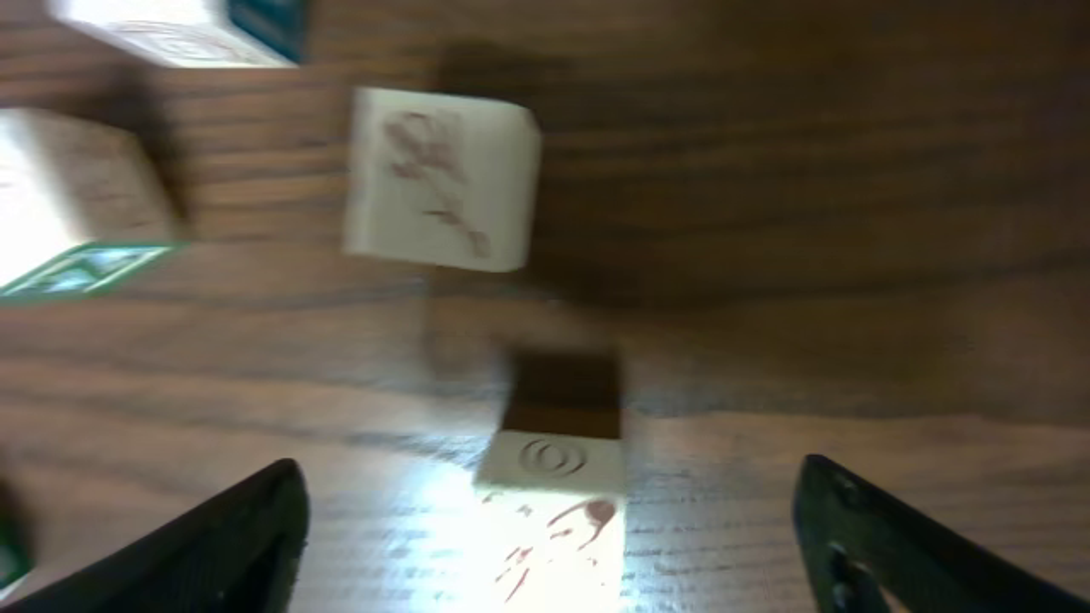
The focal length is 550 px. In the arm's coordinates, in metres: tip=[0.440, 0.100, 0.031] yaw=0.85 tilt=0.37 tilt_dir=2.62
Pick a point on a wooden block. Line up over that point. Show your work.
Wooden block: pixel (550, 475)
Going straight down, the gripper lands at: (545, 473)
Error right in the image ≈ 0.001 m
Error up in the image ≈ -0.001 m
Image right, in the arm's axes = (cos(yaw), sin(yaw)) = (cos(0.85), sin(0.85)) = (0.660, 0.751)
Image up, in the arm's axes = (-sin(yaw), cos(yaw)) = (-0.751, 0.660)
Move = error right × image right + error up × image up = 0.001 × (0.660, 0.751) + (-0.001) × (-0.751, 0.660) = (0.001, 0.000) m
Target = tip + move = (0.440, 0.100) + (0.001, 0.000) = (0.441, 0.100) m
Distance to move = √(0.001² + 0.000²) = 0.001 m
Lined up before the move (within 0.02 m)? 0.001 < 0.02, so yes
